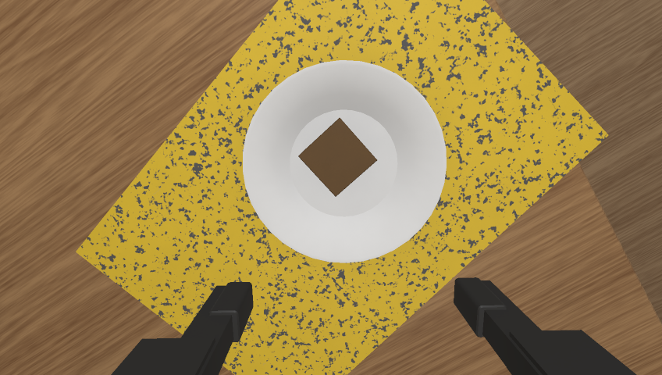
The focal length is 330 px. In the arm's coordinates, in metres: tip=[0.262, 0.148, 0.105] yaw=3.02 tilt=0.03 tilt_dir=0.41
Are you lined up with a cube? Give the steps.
Cube: at (337, 157)
Spot straight below the gripper: (345, 210)
Gap right in the image: about -0.007 m
Gap up in the image: about 0.049 m
Image right, in the arm's axes = (cos(yaw), sin(yaw)) = (cos(3.02), sin(3.02)) = (-0.993, 0.121)
Image up, in the arm's axes = (-sin(yaw), cos(yaw)) = (-0.121, -0.993)
Move = gap right * image right + gap up * image up = -0.007 * (-0.993, 0.121) + 0.049 * (-0.121, -0.993) = (0.001, -0.050) m
New position = tip + move = (0.262, 0.148) + (0.001, -0.050) = (0.263, 0.098) m
Length of the move = sqrt(0.001^2 + (-0.050)^2) = 0.050 m
Lined up (within 0.02 m)? 0.050 >= 0.02, so no
